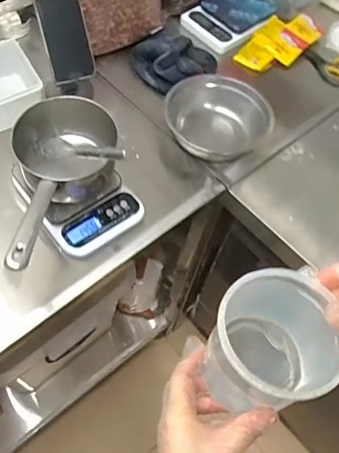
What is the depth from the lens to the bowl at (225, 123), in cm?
80.9
